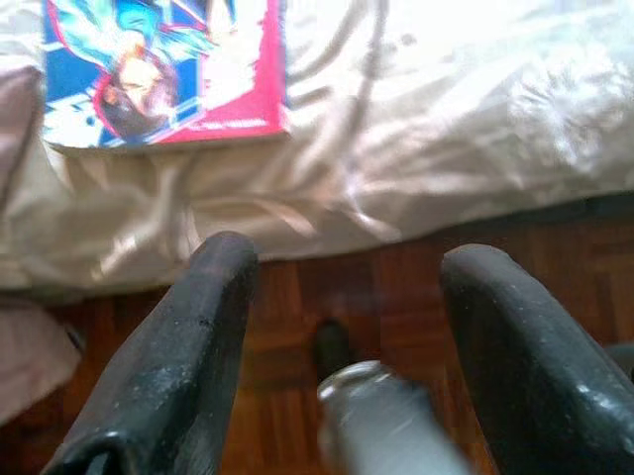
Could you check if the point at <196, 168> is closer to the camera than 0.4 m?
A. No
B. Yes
B
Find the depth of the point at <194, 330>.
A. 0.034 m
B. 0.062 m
B
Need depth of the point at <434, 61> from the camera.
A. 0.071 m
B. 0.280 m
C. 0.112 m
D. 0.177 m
B
